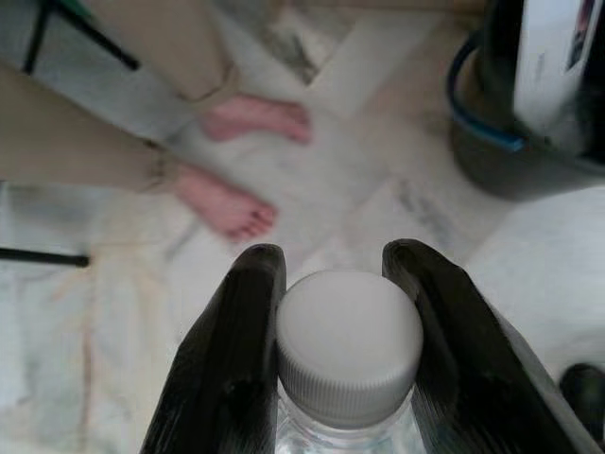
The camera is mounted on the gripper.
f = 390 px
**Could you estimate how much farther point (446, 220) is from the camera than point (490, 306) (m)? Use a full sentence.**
Measured from the camera, point (446, 220) sits behind point (490, 306) by 0.595 m.

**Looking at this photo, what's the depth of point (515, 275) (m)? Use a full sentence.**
Seen from the camera, point (515, 275) lies at a depth of 0.632 m.

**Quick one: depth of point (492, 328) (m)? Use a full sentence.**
The camera sees point (492, 328) at a depth of 0.062 m.

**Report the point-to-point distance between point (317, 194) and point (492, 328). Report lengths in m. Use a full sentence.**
Going straight from point (317, 194) to point (492, 328) covers 0.644 m.

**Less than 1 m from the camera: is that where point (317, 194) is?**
Yes

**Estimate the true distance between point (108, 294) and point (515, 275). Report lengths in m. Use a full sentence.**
The Euclidean distance from point (108, 294) to point (515, 275) measures 0.755 m.

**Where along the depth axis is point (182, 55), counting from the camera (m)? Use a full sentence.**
The distance between the lens and point (182, 55) is 0.491 m.

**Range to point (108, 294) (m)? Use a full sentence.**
Along the camera's viewing axis, point (108, 294) is 0.754 m out.

